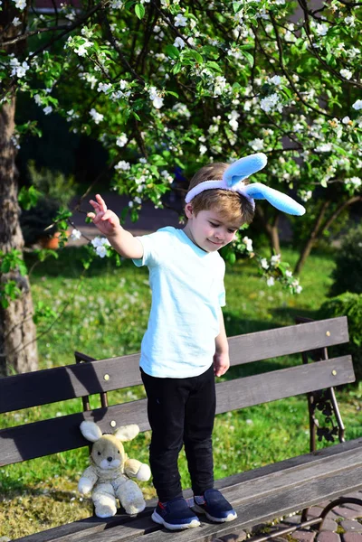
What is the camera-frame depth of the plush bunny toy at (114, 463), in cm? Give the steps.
Edges: (96, 423), (96, 516)
Physical span across the line of sight ~ 36.9 cm
Span in pixels = 516 - 423 = 93 px
Focal length ~ 740 px
Distance = focal length * physical span / span in pixels = 740 * 36.9 / 93 = 293.6 cm
